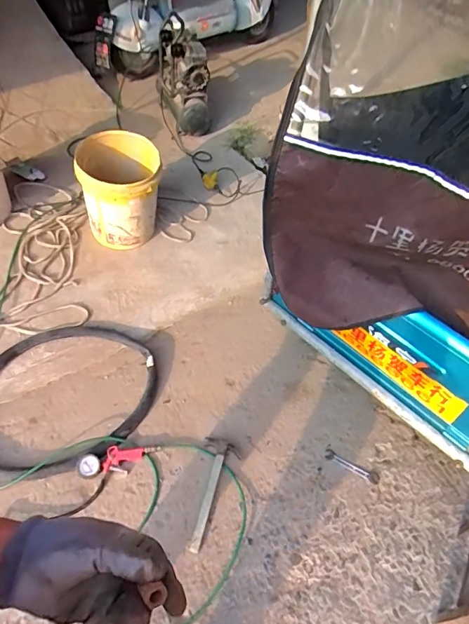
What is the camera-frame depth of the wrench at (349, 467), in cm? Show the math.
Edge pixels: (325, 451), (379, 481)
Actual size across the view ~ 19.8 cm
Apparent size = sqrt((379 - 325)**2 + (481 - 451)**2) = 62 px
Focal length ~ 430 px
Depth = focal length * actual size / apparent size = 430 * 19.8 / 62 = 137.3 cm
